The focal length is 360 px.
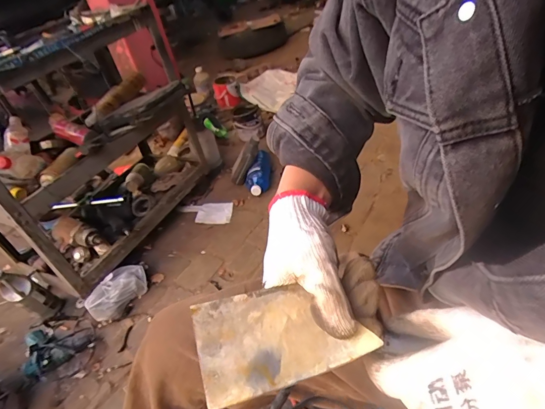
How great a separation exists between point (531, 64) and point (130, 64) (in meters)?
2.182

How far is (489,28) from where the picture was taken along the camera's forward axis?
179mm

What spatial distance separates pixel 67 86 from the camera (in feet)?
4.439

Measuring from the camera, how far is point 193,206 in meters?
1.436

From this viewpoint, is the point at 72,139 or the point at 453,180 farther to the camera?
the point at 72,139

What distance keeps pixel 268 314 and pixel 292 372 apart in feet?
0.147

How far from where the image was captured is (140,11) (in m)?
1.156

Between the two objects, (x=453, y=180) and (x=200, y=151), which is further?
(x=200, y=151)

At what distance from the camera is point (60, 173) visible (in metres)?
0.940

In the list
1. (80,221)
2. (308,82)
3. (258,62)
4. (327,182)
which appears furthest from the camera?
(258,62)

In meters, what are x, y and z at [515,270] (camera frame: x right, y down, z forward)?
(0.109, 0.029, 0.160)

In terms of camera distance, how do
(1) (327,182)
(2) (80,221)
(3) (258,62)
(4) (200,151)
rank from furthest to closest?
(3) (258,62) → (4) (200,151) → (2) (80,221) → (1) (327,182)

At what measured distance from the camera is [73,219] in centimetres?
114.3

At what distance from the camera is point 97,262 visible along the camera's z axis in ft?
3.540

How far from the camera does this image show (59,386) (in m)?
0.938

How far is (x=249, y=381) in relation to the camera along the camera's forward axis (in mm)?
232

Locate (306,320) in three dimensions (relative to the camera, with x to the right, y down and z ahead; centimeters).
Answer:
(2.5, 8.7, 26.9)

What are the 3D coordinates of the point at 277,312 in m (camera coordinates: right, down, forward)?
(0.004, 0.082, 0.272)

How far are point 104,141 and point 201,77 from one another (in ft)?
4.406

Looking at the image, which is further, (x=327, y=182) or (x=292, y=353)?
(x=327, y=182)

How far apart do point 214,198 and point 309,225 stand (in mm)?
1203

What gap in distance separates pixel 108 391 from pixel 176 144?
1135 mm

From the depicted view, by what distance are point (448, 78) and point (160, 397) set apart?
48.4cm
